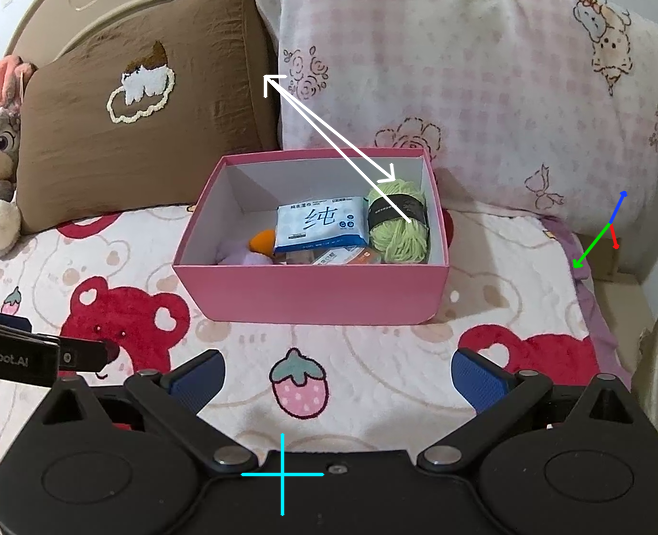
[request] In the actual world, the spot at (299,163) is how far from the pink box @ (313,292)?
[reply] 20.5 cm
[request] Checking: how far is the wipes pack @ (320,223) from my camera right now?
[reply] 43.8 cm
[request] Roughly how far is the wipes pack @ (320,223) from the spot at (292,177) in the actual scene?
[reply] 10.5 cm
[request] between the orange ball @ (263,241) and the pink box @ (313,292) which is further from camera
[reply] the orange ball
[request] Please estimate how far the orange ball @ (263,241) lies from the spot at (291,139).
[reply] 16.4 cm
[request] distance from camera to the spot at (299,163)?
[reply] 47.9 cm
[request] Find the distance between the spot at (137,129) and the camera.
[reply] 48.3 cm
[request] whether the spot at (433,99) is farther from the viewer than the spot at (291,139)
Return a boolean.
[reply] false
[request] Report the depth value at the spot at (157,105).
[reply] 45.7 cm
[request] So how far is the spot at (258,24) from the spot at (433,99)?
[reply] 27.6 cm
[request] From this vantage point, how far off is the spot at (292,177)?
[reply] 49.9 cm
